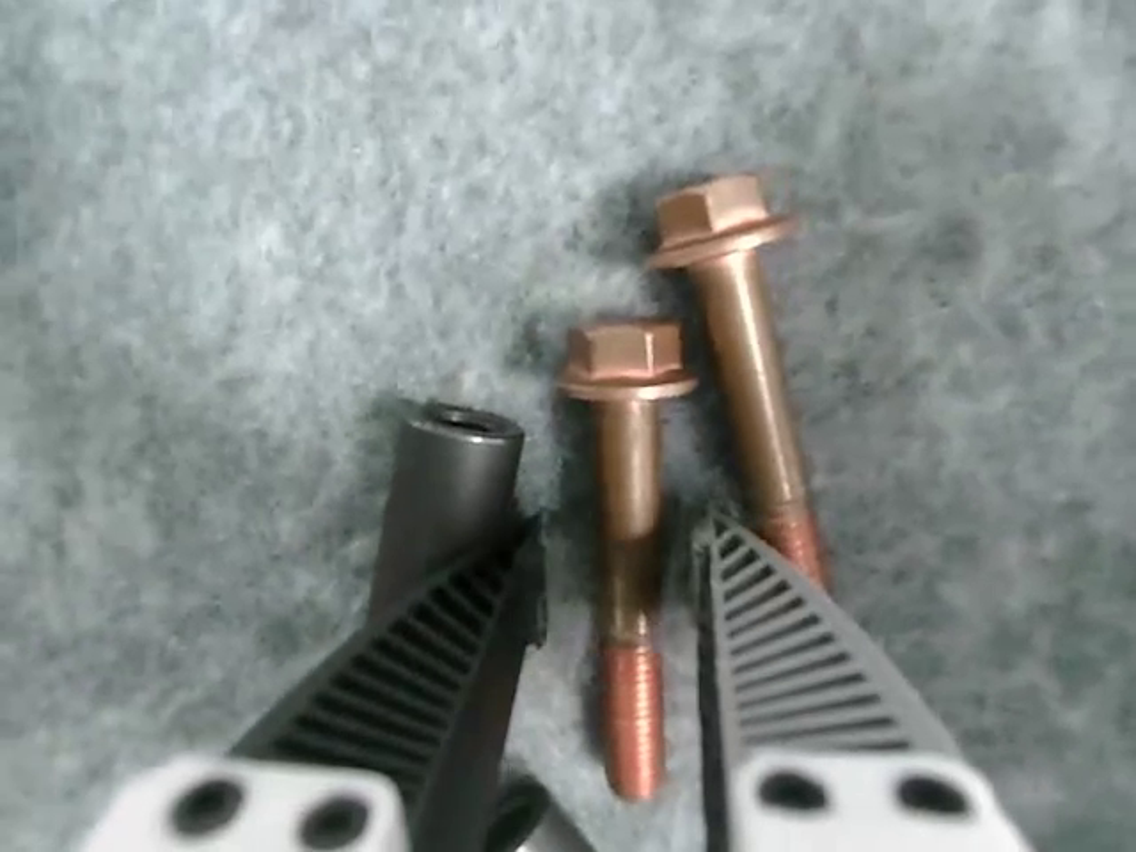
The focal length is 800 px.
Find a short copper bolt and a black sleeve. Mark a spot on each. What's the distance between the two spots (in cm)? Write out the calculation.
Short copper bolt: at (625, 515), depth ≈ 11.6 cm
Black sleeve: at (444, 489), depth ≈ 11.3 cm
Gap across the image ≈ 2.6 cm
Depth gap = 11.6 − 11.3 = 0.3 cm
Straight-line distance = √(gap across the image² + depth gap²) = √(2.6² + 0.3²) = 2.6 cm
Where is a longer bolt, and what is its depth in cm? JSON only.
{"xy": [742, 382], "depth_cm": 11.2}
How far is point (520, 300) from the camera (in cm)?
12.1
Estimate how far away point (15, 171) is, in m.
0.124
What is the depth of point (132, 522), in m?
0.129
